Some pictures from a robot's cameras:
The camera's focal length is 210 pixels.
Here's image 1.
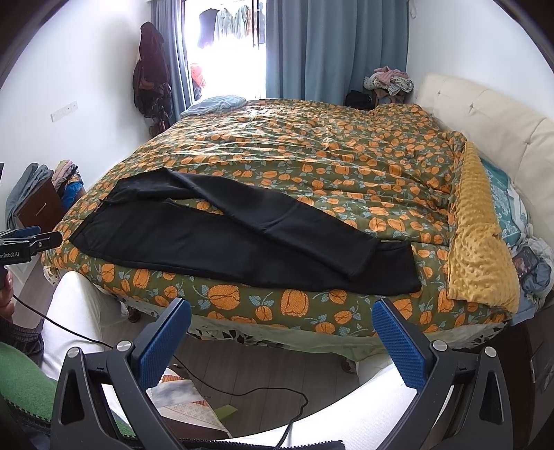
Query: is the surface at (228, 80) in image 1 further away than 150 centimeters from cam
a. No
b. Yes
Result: b
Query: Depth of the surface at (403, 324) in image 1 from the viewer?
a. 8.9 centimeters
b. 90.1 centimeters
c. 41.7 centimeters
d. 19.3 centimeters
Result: a
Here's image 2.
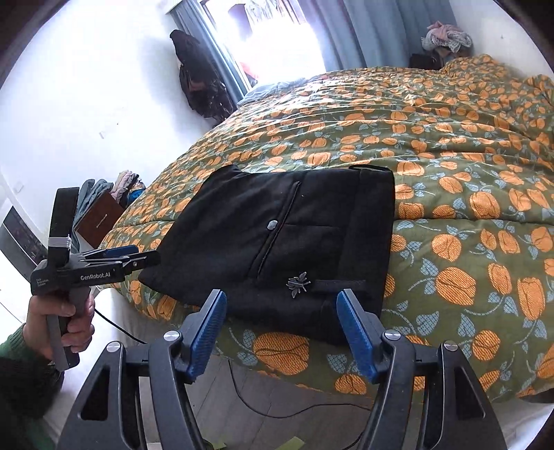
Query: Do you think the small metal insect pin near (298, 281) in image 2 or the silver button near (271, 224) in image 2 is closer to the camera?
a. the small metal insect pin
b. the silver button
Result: a
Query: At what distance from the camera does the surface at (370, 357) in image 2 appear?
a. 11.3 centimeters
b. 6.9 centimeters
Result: b
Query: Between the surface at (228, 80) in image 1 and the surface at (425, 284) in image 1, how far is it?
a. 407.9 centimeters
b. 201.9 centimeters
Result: a
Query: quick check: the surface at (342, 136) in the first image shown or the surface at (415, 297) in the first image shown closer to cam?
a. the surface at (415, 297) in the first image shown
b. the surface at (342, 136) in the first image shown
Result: a
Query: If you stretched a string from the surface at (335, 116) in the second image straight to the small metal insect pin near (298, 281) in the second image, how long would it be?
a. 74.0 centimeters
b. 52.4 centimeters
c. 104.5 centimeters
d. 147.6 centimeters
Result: b
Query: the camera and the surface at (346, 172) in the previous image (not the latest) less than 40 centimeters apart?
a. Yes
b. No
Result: b
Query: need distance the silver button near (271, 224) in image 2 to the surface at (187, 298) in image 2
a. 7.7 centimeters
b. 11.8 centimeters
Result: b
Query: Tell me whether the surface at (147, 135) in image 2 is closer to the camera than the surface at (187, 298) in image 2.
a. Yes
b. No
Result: b
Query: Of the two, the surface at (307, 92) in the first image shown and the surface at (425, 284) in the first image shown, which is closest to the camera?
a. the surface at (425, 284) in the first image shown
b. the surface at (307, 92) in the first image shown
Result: a
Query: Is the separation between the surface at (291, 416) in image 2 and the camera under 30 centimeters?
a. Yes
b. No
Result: b
